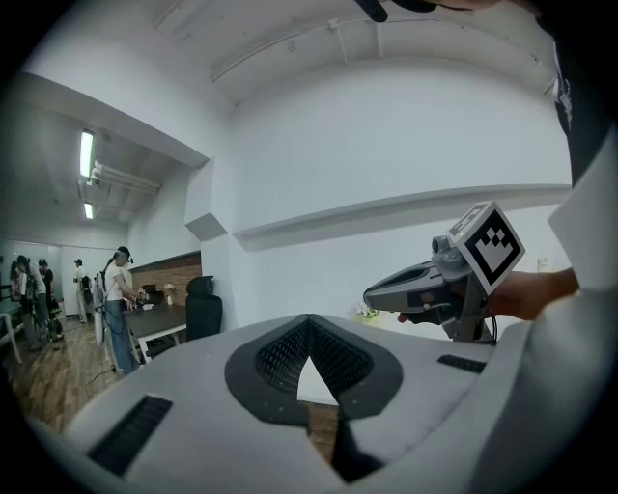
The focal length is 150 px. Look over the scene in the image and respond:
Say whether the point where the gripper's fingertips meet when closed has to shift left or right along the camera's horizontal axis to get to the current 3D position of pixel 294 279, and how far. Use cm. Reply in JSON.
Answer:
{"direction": "left", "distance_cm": 11.4}

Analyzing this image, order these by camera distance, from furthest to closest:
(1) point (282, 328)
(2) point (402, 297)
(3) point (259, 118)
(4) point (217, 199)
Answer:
(3) point (259, 118) > (4) point (217, 199) > (2) point (402, 297) > (1) point (282, 328)

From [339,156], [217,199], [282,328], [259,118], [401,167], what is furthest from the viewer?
[259,118]

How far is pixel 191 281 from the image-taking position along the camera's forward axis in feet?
3.26

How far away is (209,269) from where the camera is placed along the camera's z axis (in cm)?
108.6

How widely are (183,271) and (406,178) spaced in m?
2.47

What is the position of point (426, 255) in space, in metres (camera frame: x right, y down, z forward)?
(0.702, 0.060, 0.733)

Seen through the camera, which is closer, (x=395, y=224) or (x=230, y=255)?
(x=395, y=224)

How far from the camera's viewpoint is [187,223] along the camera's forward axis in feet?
3.28

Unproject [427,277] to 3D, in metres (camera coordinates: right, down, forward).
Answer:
(0.142, 0.039, 0.144)

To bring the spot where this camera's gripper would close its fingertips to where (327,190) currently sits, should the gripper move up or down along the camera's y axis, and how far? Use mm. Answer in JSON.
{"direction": "up", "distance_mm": 369}

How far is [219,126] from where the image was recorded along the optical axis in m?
1.06

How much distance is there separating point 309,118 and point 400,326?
152.8 cm

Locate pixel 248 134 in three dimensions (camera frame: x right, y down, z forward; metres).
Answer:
(-0.552, -1.018, 1.091)

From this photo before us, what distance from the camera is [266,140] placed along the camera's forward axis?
1.01 m

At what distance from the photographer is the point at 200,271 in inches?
56.64

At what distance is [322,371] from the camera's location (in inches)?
3.27

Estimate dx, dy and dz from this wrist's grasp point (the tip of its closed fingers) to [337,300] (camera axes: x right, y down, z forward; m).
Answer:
(0.178, 0.308, 0.792)

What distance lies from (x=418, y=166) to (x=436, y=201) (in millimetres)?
263

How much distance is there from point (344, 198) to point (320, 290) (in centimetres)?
60.5

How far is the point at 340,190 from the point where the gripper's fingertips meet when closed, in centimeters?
78.0

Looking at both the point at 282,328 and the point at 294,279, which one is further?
the point at 294,279

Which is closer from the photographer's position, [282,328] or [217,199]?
[282,328]

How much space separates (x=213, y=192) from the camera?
36.20 inches

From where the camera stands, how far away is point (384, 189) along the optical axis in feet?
2.30

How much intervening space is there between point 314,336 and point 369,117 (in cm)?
119.5

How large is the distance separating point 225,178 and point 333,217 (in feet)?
3.02
